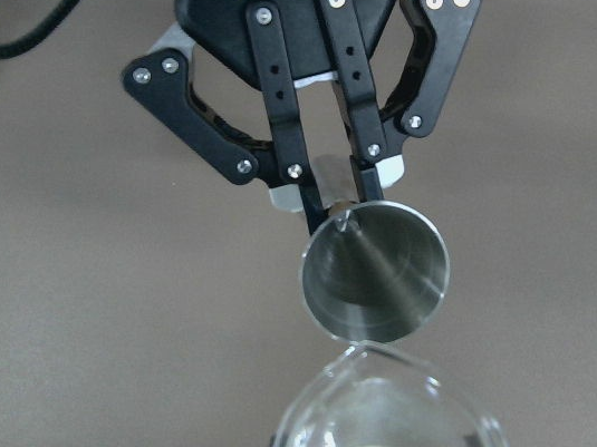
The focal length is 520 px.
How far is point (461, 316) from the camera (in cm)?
35.2
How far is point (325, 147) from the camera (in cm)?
37.0
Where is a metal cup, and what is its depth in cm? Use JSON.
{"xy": [377, 260], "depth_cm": 19.9}
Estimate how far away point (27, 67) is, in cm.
38.7
